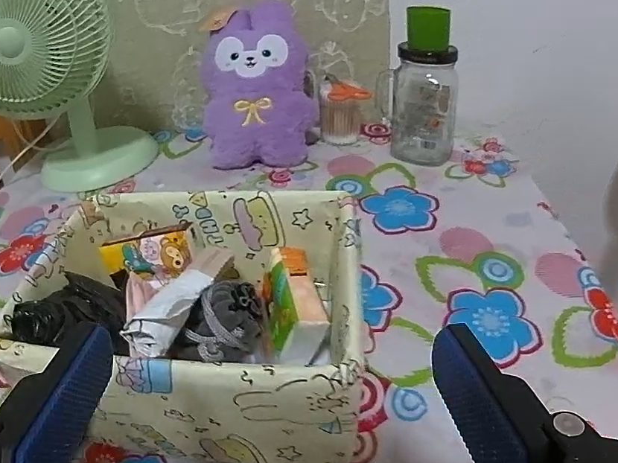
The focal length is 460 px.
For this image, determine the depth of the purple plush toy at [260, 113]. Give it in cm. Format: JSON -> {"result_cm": 53.4}
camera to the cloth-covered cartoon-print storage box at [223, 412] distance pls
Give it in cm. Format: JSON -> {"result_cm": 20.1}
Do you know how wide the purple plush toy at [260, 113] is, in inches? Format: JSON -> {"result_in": 4.9}
